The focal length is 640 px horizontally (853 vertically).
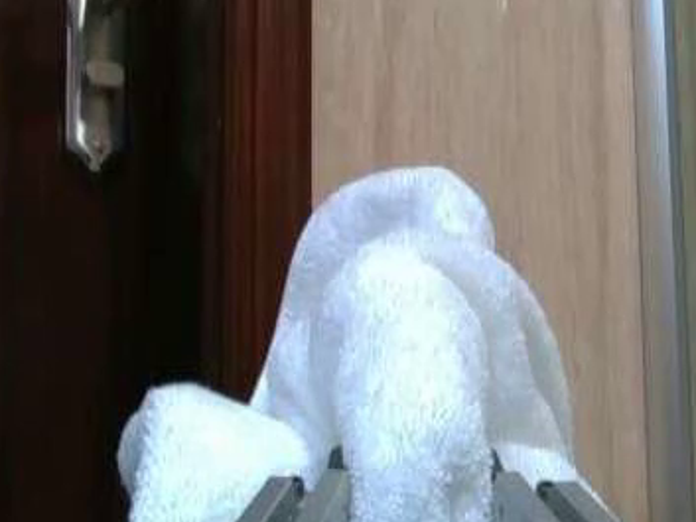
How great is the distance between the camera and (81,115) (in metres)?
0.495

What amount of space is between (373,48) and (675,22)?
0.465m

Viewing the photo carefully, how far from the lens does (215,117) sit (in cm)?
46.3

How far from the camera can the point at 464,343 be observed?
8.28 inches

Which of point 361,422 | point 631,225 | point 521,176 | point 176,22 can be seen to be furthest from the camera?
point 631,225

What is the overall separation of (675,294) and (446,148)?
1.188 feet

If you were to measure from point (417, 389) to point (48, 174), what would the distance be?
1.269ft

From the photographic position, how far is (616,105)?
0.765 m

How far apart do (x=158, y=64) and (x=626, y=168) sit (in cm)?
54.9

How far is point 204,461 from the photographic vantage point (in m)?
0.206

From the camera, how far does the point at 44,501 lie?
473 mm

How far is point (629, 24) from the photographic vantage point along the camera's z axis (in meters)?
0.797

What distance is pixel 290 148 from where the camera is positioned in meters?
0.469

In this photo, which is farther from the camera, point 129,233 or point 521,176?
point 521,176

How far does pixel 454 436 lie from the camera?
18.8 centimetres

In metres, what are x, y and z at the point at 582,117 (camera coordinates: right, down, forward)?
(0.268, -0.123, 0.720)

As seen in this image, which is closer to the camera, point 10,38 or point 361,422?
point 361,422

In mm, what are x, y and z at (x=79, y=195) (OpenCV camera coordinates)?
(-202, -37, 498)

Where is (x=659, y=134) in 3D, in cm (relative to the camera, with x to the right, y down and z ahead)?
(38.6, -11.7, 77.6)

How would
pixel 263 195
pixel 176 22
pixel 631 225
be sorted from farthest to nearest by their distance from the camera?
pixel 631 225
pixel 176 22
pixel 263 195

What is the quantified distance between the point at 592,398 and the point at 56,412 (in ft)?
1.745

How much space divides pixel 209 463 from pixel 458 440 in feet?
0.257

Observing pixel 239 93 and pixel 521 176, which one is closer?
pixel 239 93
